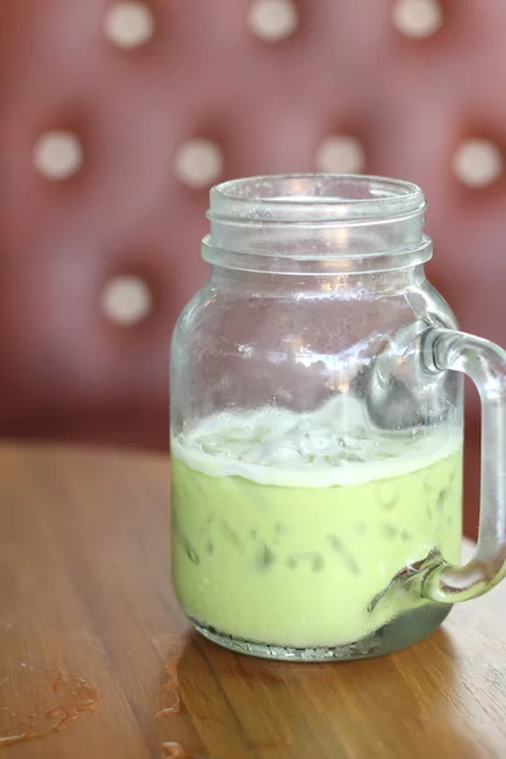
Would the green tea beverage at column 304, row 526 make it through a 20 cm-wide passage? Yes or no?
yes
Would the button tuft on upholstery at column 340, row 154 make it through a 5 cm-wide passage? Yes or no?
yes
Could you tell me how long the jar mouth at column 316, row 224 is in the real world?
approx. 6.7 cm
